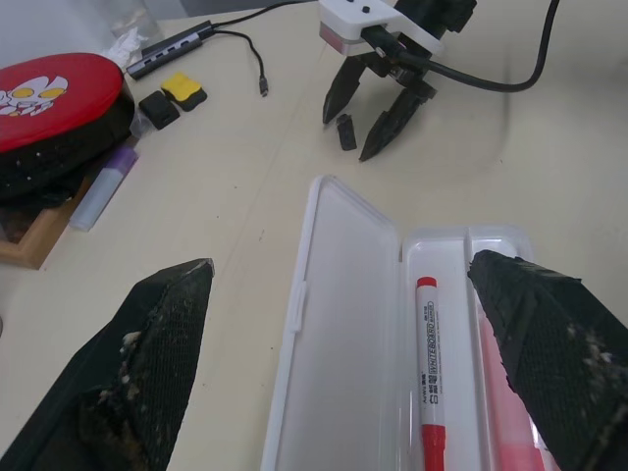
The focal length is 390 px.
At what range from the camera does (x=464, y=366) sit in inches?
9.42

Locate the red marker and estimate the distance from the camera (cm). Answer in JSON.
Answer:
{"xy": [424, 373], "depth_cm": 23.5}

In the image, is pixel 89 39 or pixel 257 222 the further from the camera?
pixel 89 39

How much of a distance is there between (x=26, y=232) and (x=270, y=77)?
12.75 inches

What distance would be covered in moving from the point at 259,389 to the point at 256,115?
0.989 ft

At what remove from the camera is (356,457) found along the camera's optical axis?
0.200 m

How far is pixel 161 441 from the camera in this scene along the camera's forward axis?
6.8 centimetres

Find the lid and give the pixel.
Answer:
(344, 324)

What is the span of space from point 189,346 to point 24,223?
437 mm

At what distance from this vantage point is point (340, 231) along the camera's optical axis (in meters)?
0.242

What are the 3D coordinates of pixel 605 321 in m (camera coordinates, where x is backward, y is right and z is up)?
(-0.065, 0.050, -0.014)

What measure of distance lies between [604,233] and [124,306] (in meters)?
0.298

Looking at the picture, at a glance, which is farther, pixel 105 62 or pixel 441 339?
pixel 105 62

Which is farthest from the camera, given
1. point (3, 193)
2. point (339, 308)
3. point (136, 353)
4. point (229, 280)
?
point (3, 193)

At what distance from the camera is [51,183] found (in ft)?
1.338

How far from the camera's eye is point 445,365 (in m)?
0.242

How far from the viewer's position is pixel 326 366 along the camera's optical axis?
20.0cm

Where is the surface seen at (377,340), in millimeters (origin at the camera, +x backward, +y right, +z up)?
(-242, 39, -65)

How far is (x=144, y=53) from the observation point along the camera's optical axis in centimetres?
57.4
